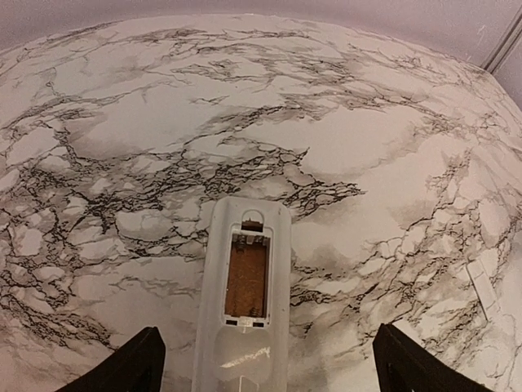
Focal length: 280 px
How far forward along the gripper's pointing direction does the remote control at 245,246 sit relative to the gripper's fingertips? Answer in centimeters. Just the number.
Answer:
6.5
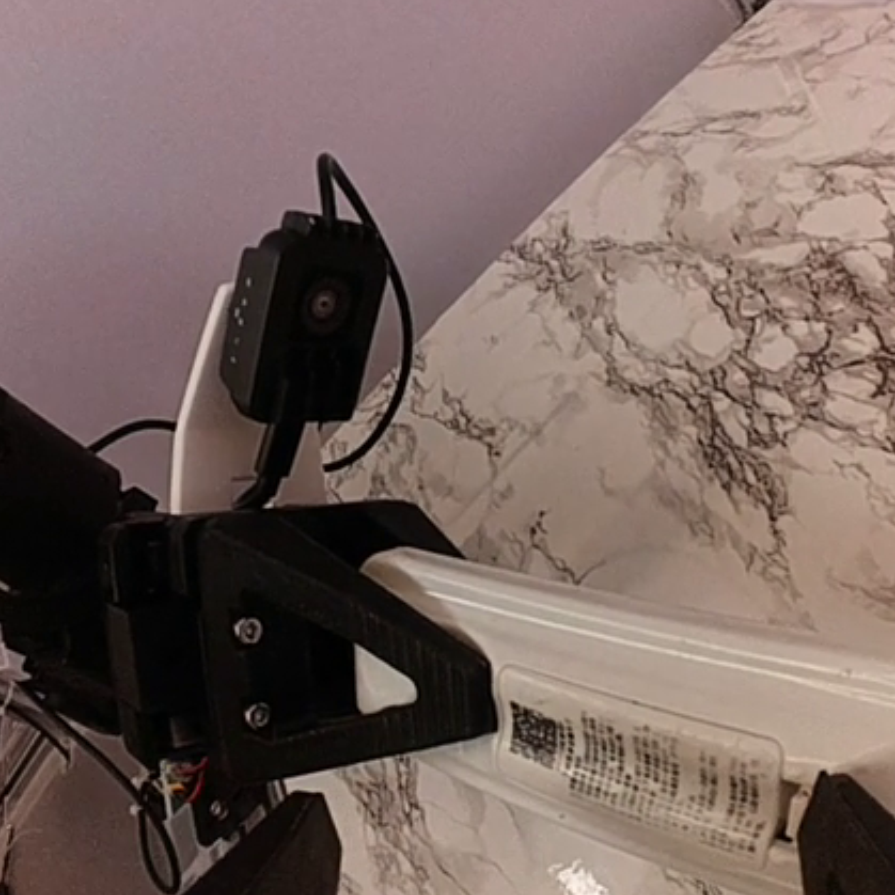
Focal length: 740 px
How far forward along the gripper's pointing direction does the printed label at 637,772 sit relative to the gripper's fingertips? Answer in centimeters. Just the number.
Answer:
1.9
